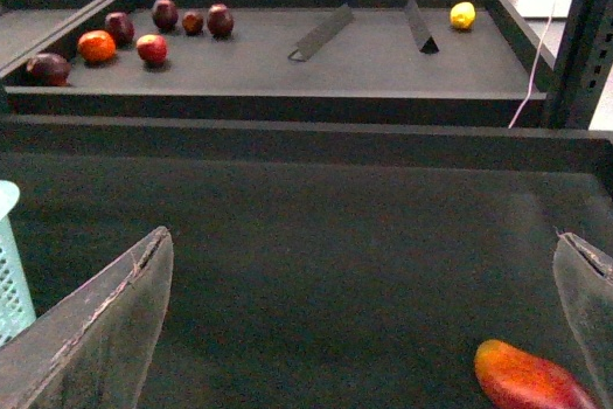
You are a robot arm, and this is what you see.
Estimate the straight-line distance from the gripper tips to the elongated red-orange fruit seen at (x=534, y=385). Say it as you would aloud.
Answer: Forty-five centimetres.
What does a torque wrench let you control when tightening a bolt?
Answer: How much turning force is applied.
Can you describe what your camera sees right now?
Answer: Two worn grey gripper fingers reach in from the lower left and right over a dark surface, with an elongated red and orange fruit-like object near the right one. Part of a pale mint-coloured container with small holes shows at the left edge. Behind is a raised dark tray holding several round red, orange and dark fruit-like objects, a yellow one and two dark flat strips.
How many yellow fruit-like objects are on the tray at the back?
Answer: There is one yellow fruit-like object on the back tray.
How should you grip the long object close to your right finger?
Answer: Gently, across its narrower width.
